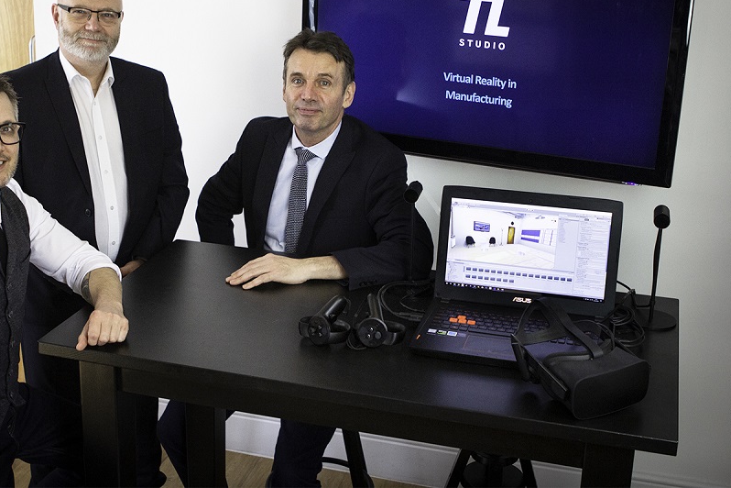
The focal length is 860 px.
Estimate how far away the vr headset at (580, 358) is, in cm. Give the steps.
Edges: (523, 312), (639, 402)
True span across the view ≈ 28.1 cm
Apparent span = √((639 - 523)² + (402 - 312)²) = 147 px
Depth = focal length × true span / apparent span = 860 × 28.1 / 147 = 164.4 cm
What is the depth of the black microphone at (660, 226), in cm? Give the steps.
Edges: (668, 208), (660, 330)
True span across the view ≈ 29.7 cm
Apparent span = √((668 - 660)² + (330 - 208)²) = 122 px
Depth = focal length × true span / apparent span = 860 × 29.7 / 122 = 209.4 cm
